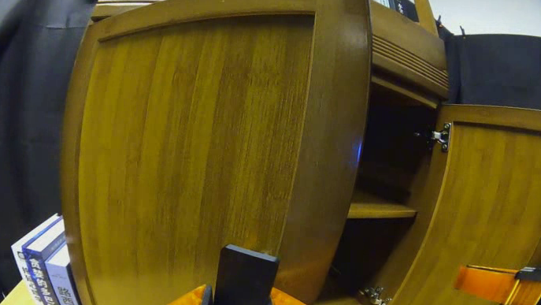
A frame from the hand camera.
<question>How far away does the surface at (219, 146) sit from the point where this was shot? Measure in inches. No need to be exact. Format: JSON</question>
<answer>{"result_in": 6}</answer>
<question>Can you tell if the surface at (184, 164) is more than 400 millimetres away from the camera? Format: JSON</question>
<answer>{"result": false}</answer>
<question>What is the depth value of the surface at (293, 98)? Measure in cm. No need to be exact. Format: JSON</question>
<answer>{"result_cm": 14}</answer>
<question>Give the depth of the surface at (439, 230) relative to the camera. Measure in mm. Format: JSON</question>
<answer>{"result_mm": 338}</answer>
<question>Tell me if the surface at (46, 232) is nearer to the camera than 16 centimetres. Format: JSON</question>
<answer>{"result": false}</answer>
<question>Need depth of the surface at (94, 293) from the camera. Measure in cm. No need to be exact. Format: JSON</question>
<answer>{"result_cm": 21}</answer>
